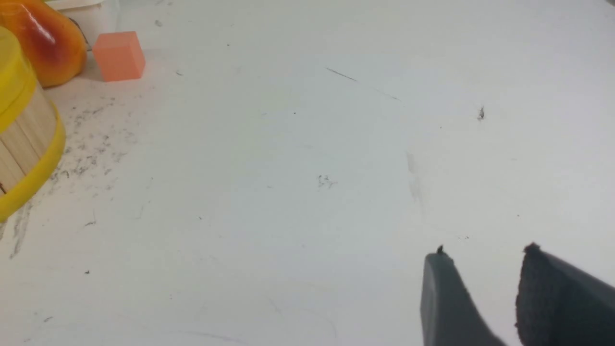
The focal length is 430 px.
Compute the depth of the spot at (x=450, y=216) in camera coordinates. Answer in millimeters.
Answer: 298 millimeters
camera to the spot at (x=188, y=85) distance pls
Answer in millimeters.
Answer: 436 millimeters
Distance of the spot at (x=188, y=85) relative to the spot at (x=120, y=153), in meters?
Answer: 0.108 meters
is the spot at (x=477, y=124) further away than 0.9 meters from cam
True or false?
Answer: false
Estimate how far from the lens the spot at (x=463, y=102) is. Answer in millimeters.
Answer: 395 millimeters
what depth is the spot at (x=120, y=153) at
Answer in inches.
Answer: 14.3 inches
